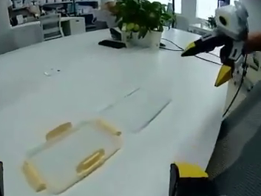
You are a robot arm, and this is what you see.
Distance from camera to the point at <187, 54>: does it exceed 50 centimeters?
No
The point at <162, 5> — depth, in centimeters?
78.4 centimeters
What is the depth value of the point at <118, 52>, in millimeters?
789 millimeters
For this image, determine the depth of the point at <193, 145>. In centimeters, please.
32.4 centimeters
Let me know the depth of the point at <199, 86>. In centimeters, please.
55.8 centimeters
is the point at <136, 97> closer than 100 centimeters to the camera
Yes
